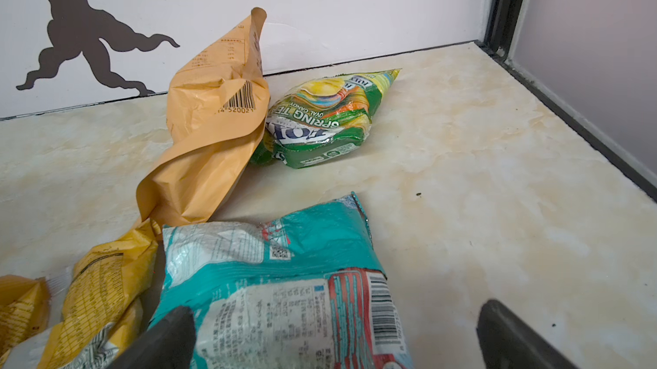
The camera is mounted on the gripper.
[request] How far to the left or right of where the gripper is pointing is the green packet located at [319, 118] (meters)? Format: JSON Use signs: + is right.
[reply] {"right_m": -0.011}
[request] how far do I still have to push forward to be even with the teal packet located at [282, 286]
[meters] Format: JSON
[reply] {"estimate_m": 0.039}
[request] Ignoring left-right and up-down, how far ahead of the fingers along the gripper's pointing direction is the green packet located at [319, 118] (meters)? Format: JSON
[reply] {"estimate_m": 0.186}
[request] Could you tell me how far to the left or right the teal packet located at [282, 286] is from the fingers (meters)? Format: JSON Positive means right.
[reply] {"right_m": -0.025}
